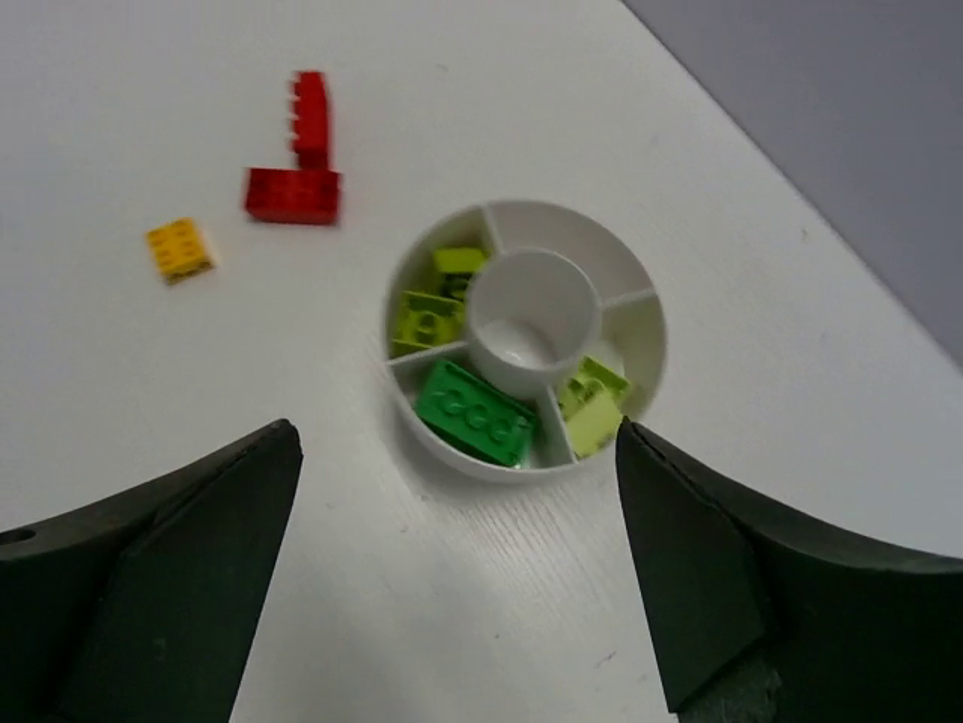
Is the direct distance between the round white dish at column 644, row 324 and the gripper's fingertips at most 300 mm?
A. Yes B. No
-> A. Yes
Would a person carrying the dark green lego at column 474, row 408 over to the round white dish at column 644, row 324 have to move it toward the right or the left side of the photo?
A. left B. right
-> B. right
